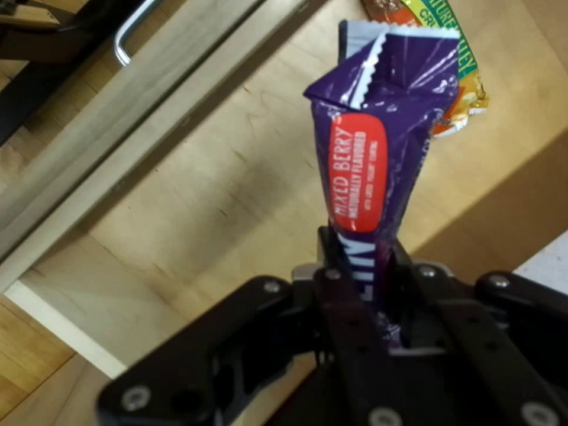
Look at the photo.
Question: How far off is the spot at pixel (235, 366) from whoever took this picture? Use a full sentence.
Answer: In this image, the depth of the spot at pixel (235, 366) is roughly 10.5 centimetres.

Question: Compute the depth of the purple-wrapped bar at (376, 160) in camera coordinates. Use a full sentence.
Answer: Along the camera's viewing axis, the purple-wrapped bar at (376, 160) is 12.3 centimetres out.

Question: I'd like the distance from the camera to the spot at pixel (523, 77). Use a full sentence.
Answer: From the look of it, the spot at pixel (523, 77) is 31.2 centimetres from the camera.

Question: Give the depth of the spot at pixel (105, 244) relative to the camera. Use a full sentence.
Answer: The photo places the spot at pixel (105, 244) at a depth of 33.3 centimetres.

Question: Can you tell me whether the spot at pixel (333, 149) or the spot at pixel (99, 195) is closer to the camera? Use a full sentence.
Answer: Between the spot at pixel (333, 149) and the spot at pixel (99, 195), the lens is nearest to the spot at pixel (333, 149).

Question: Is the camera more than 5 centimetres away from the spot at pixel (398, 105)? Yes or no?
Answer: Yes

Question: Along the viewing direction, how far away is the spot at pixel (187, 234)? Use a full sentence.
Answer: The camera's distance to the spot at pixel (187, 234) comes out to 33.4 centimetres.

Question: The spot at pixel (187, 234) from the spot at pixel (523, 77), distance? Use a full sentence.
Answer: Measured point to point, the spot at pixel (187, 234) and the spot at pixel (523, 77) are 27.3 centimetres apart.

